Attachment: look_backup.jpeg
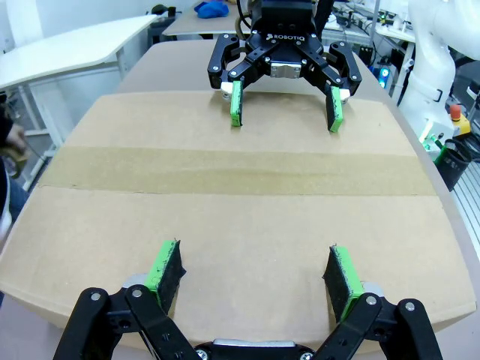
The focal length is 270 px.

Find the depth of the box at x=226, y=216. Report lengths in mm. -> 172
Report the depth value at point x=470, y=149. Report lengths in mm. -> 603
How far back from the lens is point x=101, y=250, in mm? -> 153
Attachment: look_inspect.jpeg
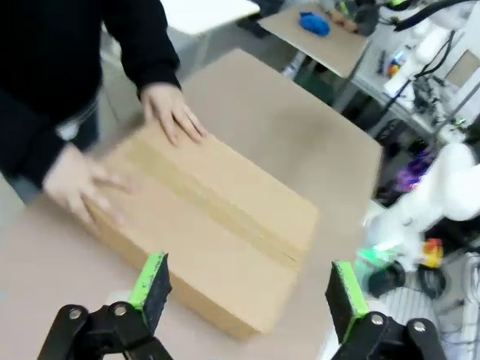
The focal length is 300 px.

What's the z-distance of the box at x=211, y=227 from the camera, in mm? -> 448
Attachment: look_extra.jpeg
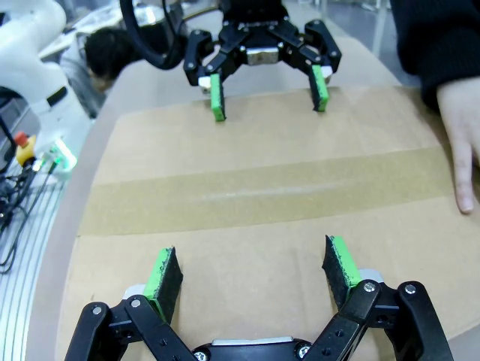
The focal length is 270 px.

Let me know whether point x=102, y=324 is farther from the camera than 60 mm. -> yes
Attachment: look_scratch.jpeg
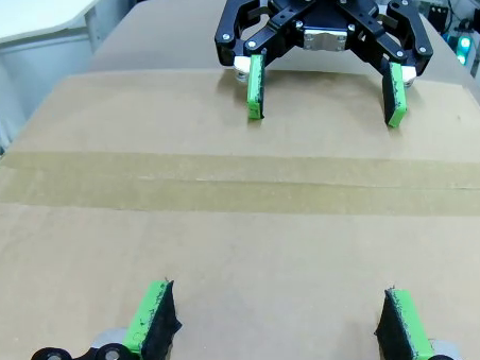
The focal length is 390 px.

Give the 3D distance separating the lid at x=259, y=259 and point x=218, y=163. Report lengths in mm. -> 67
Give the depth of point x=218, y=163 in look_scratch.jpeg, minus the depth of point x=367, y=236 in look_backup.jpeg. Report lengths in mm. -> 52
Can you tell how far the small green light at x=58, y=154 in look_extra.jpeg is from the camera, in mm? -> 532
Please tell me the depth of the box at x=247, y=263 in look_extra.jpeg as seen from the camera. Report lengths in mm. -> 149
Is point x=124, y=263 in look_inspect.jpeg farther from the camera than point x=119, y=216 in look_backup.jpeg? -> yes
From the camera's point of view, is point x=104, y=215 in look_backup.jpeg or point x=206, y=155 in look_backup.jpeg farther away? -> point x=206, y=155 in look_backup.jpeg
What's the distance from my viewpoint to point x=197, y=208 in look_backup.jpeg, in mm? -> 177
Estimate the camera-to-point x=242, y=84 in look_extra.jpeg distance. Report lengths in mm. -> 478
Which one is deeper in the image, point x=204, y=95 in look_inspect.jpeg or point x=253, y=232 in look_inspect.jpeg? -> point x=204, y=95 in look_inspect.jpeg
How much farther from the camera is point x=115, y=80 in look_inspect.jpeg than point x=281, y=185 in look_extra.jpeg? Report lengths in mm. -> 1749
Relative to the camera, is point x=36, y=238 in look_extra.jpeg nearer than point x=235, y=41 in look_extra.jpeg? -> no
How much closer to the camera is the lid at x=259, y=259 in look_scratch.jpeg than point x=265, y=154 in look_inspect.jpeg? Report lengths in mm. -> 556
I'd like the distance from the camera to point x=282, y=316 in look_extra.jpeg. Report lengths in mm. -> 126
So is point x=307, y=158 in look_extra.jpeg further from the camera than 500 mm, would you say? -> no
